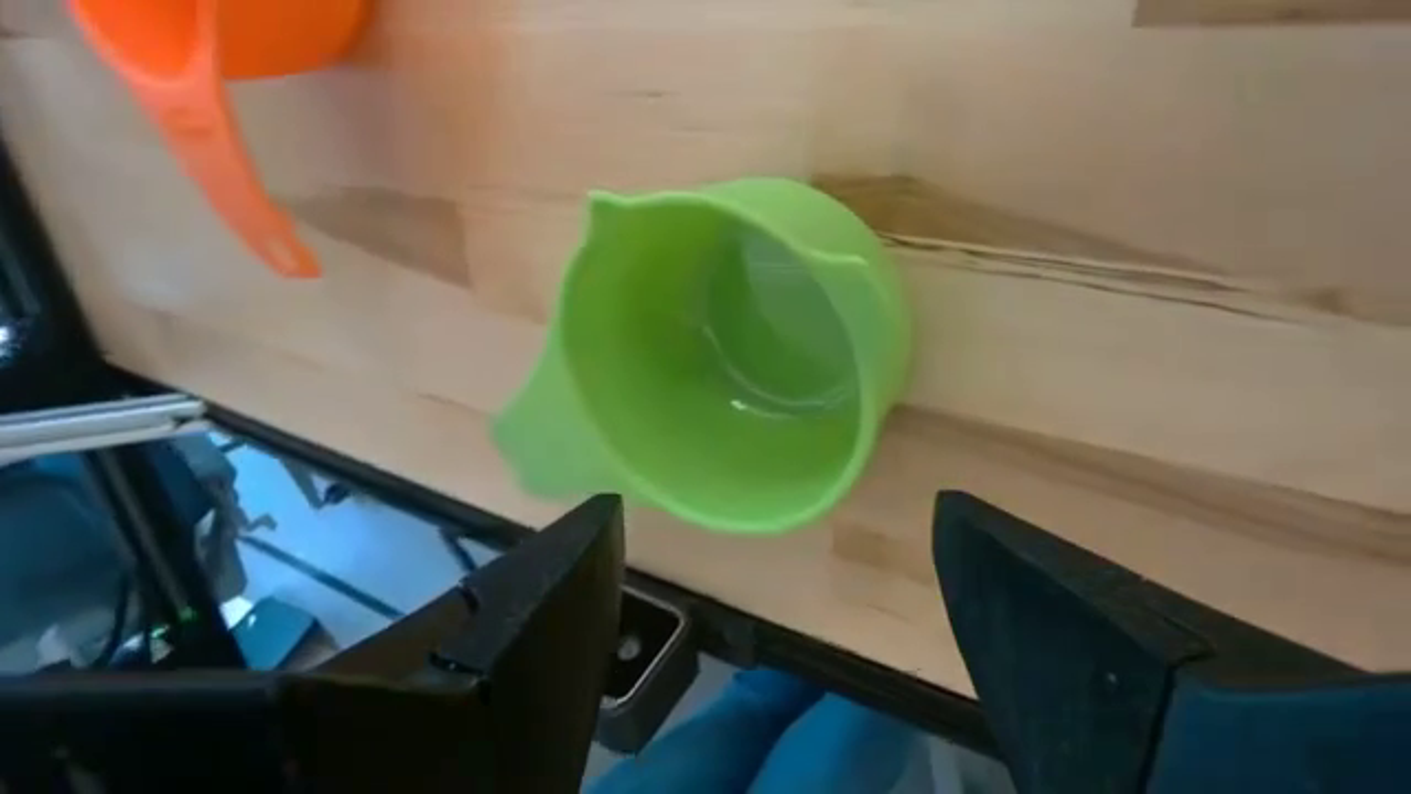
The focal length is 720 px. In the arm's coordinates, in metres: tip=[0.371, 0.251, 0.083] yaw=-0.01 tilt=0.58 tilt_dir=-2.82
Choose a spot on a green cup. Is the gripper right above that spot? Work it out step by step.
Green cup: pixel (728, 351)
Going straight down, the gripper lands at: (897, 393)
Error right in the image ≈ -0.060 m
Error up in the image ≈ -0.021 m (measured parallel to the ground, though from here the point appears above the landing spot)
Image right, in the arm's axes = (cos(yaw), sin(yaw)) = (cos(-0.01), sin(-0.01)) = (1.000, -0.010)
Image up, in the arm's axes = (-sin(yaw), cos(yaw)) = (0.010, 1.000)
Move = error right · image right + error up · image up = -0.060 · (1.000, -0.010) + (-0.021) · (0.010, 1.000) = (-0.060, -0.020) m
Target = tip + move = (0.371, 0.251) + (-0.060, -0.020) = (0.311, 0.231) m
Distance to move = √((-0.060)² + (-0.020)²) = 0.063 m
Lined up (within 0.02 m)? 0.063 ≥ 0.02, so no
